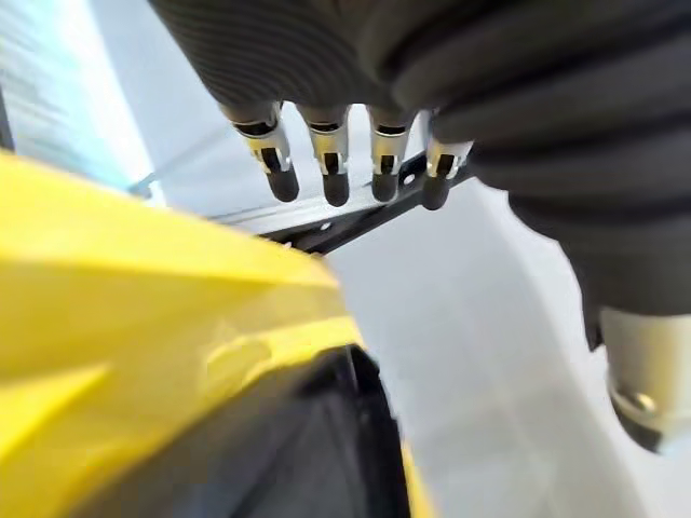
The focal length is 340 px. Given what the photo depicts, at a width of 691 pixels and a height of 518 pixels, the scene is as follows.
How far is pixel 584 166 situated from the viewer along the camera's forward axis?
76 millimetres

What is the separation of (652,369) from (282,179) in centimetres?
18.1

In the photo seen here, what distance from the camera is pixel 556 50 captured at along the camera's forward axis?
5.5cm

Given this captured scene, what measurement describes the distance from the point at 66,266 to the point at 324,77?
10.8 centimetres

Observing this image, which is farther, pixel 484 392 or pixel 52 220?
pixel 484 392

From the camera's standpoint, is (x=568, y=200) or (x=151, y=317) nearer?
(x=568, y=200)

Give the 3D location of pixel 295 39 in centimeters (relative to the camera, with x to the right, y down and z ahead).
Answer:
(-1.2, -5.0, 7.0)

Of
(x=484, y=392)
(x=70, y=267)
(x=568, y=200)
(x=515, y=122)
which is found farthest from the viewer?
(x=484, y=392)

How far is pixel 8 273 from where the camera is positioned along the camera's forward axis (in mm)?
103

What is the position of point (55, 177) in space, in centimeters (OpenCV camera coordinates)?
(-8.0, -2.7, 9.1)

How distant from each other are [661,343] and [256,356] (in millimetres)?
185

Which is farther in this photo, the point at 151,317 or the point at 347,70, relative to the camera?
the point at 151,317

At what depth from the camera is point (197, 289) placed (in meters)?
0.167

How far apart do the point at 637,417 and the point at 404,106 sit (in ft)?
0.603

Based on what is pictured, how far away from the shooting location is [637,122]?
0.067m

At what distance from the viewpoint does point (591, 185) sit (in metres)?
0.079

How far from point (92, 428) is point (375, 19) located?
0.140m

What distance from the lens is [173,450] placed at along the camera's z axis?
9.3 centimetres

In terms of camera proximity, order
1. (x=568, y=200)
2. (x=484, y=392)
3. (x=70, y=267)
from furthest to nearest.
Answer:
(x=484, y=392), (x=70, y=267), (x=568, y=200)

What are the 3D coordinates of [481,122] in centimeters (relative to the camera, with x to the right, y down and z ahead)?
(2.6, -3.2, 6.9)

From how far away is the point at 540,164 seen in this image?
8.0 cm

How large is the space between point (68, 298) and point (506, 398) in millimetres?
607

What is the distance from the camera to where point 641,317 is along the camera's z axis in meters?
0.118
